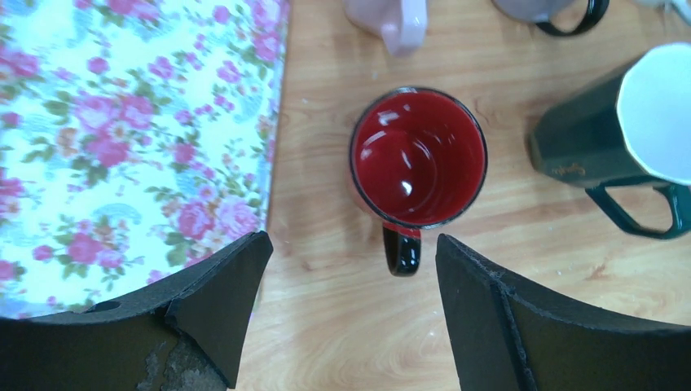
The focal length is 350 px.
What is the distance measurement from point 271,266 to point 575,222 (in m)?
0.271

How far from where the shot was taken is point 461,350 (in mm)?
115

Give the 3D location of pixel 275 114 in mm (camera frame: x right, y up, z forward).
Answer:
(-61, 67, 281)

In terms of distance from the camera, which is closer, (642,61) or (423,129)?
(642,61)

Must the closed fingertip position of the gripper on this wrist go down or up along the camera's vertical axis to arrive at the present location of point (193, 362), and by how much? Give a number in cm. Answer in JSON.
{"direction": "down", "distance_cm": 2.2}

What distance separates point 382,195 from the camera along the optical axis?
0.297 m

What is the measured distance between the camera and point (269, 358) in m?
0.286

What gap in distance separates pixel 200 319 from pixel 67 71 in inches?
11.83

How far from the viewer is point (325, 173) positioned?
0.298 meters

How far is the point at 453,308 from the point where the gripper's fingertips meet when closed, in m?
0.050

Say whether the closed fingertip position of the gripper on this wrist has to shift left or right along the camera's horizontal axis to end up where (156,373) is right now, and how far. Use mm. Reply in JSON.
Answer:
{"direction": "left", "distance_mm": 37}

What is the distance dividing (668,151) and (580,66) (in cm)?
15.5

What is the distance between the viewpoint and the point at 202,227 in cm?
28.3

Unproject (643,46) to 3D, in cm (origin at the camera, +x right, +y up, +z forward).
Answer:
(27.6, 14.4, 33.0)

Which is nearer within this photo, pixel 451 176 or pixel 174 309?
pixel 174 309

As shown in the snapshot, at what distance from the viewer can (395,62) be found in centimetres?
30.8

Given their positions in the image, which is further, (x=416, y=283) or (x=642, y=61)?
(x=416, y=283)

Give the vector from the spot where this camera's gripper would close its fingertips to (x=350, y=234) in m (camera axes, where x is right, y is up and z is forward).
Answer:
(0.001, -0.012, 0.147)

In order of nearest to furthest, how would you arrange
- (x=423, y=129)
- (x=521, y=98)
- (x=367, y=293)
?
(x=423, y=129) → (x=367, y=293) → (x=521, y=98)

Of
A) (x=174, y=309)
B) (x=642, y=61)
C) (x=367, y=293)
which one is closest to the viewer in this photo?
(x=174, y=309)

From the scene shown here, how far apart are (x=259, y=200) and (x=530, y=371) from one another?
0.246 meters

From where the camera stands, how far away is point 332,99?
0.988ft

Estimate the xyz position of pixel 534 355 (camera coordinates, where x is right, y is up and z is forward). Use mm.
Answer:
(37, -32, 70)

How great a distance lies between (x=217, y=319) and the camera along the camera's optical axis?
0.100 metres

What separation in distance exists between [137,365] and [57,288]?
28.6cm

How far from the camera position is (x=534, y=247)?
1.019ft

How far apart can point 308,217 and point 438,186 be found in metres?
0.110
